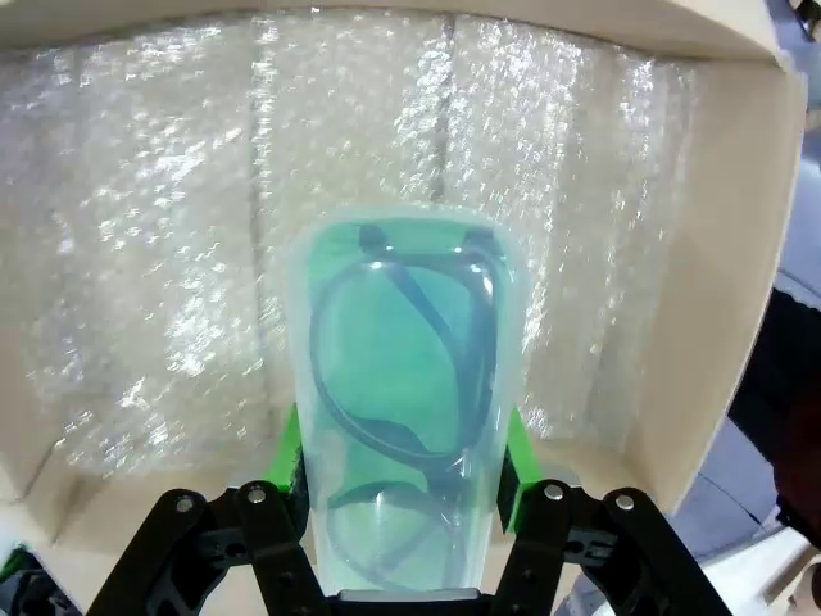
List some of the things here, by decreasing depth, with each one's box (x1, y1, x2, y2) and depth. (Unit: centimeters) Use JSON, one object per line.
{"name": "bubble wrap", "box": [0, 9, 699, 472], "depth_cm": 19.7}
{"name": "cardboard box", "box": [0, 0, 806, 607], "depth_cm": 19.3}

